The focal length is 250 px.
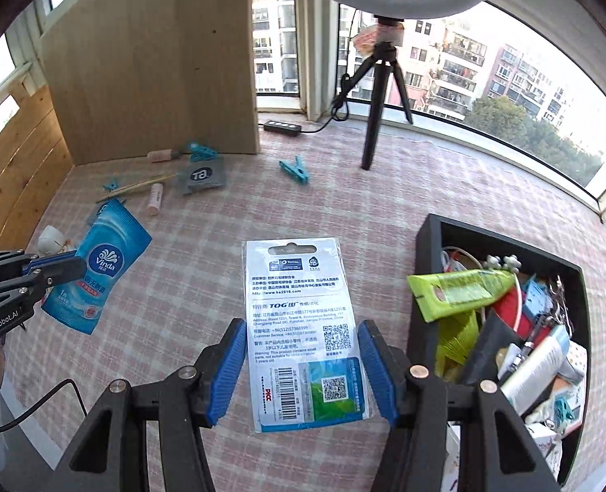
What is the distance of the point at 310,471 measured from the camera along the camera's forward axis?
6.60 inches

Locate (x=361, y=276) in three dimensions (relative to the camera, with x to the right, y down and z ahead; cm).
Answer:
(6.4, 3.3, 27.0)

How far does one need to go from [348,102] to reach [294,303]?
436 mm

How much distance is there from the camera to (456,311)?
18.4 cm

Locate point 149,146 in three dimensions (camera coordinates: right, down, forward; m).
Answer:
(-0.289, -0.193, 0.383)

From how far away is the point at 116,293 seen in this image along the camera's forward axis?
0.26m

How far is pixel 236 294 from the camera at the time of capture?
0.864 feet

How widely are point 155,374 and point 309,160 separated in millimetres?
354

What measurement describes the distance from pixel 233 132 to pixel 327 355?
35.1 centimetres

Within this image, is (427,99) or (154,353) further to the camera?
(427,99)

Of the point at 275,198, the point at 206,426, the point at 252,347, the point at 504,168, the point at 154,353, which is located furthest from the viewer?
the point at 504,168

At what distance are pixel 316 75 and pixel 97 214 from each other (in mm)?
442

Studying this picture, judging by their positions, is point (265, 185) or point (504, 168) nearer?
point (265, 185)

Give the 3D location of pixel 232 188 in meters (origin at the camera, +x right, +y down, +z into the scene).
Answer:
(-0.099, -0.082, 0.340)

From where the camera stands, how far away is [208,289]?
26.7 centimetres

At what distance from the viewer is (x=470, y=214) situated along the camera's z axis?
0.31m

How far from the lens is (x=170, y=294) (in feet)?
0.87

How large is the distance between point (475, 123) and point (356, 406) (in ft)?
1.78

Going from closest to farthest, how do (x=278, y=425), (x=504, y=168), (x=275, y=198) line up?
(x=278, y=425)
(x=275, y=198)
(x=504, y=168)

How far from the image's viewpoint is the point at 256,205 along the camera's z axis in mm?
323

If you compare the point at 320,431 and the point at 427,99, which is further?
the point at 427,99

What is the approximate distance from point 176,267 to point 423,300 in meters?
0.27

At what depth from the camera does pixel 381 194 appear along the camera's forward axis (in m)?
0.33
